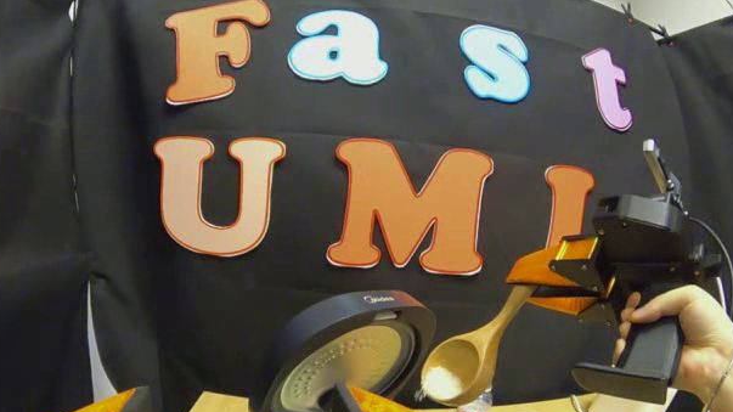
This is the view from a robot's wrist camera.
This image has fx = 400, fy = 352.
**Question:** The surface at (45, 286) vs the wooden spoon at (472, 356): is the first one nearer the camera?
**Answer:** No.

**Question:** Between the surface at (438, 295) and the surface at (445, 402), which is nearer the lens?
**Answer:** surface at (445, 402)

**Question:** What's the camera depth reading for the surface at (237, 280), in inches? Just the number.
**Answer:** 33.6

